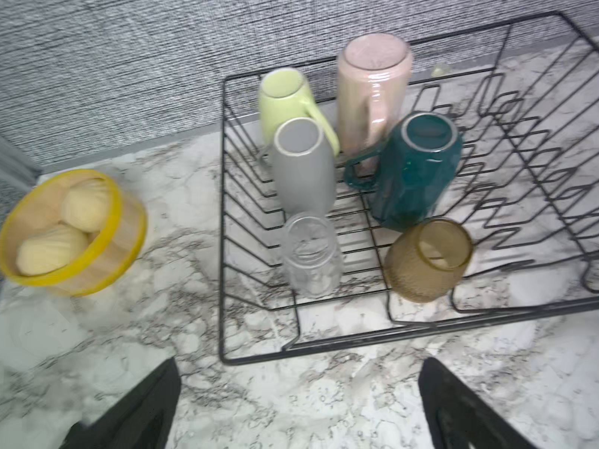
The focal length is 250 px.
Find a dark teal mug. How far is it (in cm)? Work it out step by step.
Location: (419, 152)
Edges: (387, 136), (437, 201)
Size in the image = √((437 - 387)² + (201 - 136)²) = 82 px
True size ≈ 7.6 cm
Depth = focal length · true size / size in the image = 250 · 7.6 / 82 = 23.2 cm
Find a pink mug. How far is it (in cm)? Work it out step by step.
Location: (376, 57)
Edges: (373, 144), (375, 33)
Size in the image = √((375 - 373)² + (144 - 33)²) = 111 px
True size ≈ 11.9 cm
Depth = focal length · true size / size in the image = 250 · 11.9 / 111 = 26.8 cm
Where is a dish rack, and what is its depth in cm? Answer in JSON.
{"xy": [544, 195], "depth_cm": 33.2}
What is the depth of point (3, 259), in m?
0.315
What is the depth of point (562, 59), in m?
0.425
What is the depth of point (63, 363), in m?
0.313
